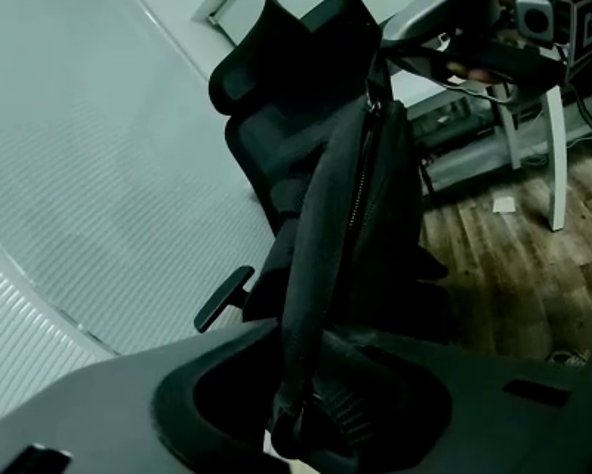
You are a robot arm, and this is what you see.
Give the depth of pixel column 188, row 211 relative to the camera. Use cm. A rough figure will do.
Maybe 87 centimeters.

Please verify whether the lens is less than 190 centimeters from pixel column 184, row 252. Write 1 for yes and 0 for no.
1

Where along the depth axis is pixel column 114, row 105, counting from the camera? Use cm. A rough figure will do.
Estimated at 66 centimeters.

Hey, which is nearer the camera, pixel column 404, row 91 or pixel column 424, row 37?
Should be pixel column 424, row 37.

Pixel column 252, row 132 further away than pixel column 206, row 185? Write 1 for yes and 0 for no.
0

Straight-line distance, pixel column 206, row 185 to pixel column 188, row 211? Use cm. A rough figure will do.
My estimate is 16 centimeters.

Can you estimate how far pixel column 114, row 105 is from pixel column 424, row 37? Use cm. A rough figure will do.
Estimated: 106 centimeters.

